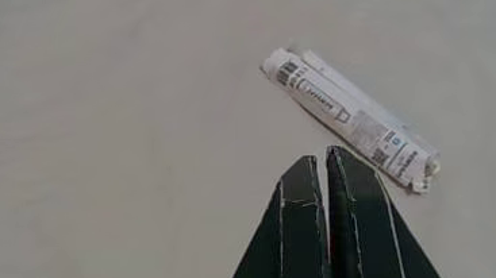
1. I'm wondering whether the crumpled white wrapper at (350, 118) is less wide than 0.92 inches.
Nope
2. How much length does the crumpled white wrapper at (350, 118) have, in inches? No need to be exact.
It's about 6 inches long.
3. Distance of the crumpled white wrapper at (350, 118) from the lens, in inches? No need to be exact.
It's about 15 inches away.
